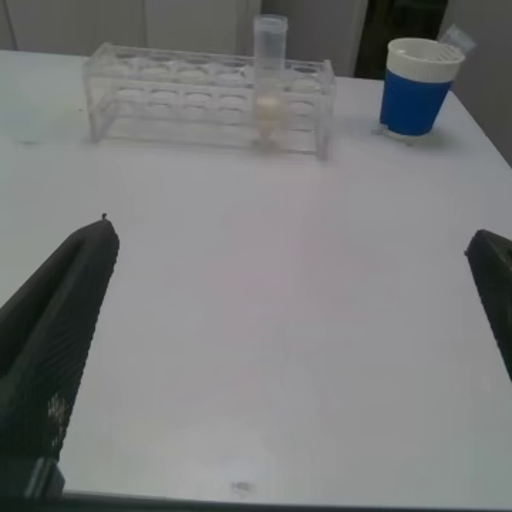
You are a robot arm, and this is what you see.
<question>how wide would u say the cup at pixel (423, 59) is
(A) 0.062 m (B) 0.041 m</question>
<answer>A</answer>
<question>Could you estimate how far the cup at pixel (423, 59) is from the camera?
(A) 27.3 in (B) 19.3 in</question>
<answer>B</answer>
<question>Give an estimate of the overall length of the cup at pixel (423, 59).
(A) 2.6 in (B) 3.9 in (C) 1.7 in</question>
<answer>B</answer>
